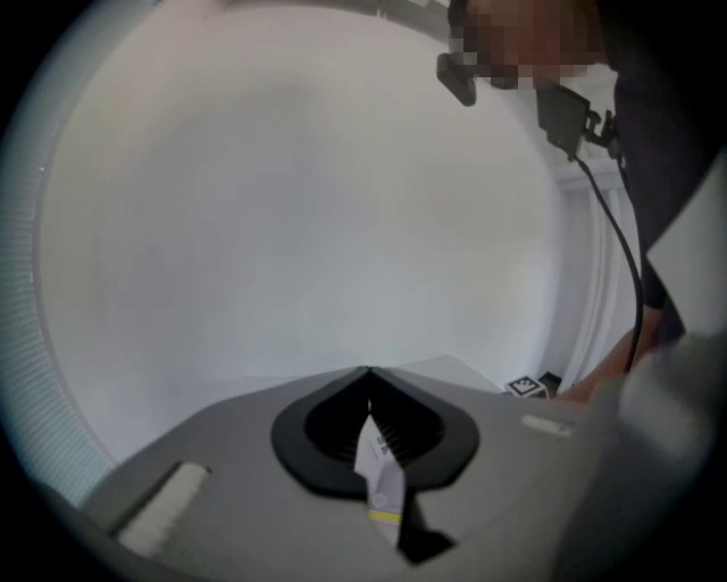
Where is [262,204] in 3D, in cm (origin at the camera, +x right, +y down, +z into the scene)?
(-26.6, -21.3, 37.8)

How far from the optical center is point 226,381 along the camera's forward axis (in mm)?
411

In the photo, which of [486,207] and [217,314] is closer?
[217,314]

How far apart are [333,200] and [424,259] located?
0.324 m

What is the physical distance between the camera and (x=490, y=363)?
71.6cm

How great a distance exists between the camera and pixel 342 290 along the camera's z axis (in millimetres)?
471

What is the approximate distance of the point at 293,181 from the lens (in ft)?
1.282

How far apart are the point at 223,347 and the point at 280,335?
0.587 ft

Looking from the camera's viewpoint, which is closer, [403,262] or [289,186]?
[289,186]

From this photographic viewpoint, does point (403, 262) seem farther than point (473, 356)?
No

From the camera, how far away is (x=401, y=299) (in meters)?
0.524

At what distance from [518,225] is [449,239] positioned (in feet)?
1.582

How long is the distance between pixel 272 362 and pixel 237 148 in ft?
2.018

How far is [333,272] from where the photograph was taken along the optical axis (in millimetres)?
456

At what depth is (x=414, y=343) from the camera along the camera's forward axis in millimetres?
567

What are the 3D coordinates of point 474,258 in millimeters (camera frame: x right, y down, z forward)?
(409, -105, 581)

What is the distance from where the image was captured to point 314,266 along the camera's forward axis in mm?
440
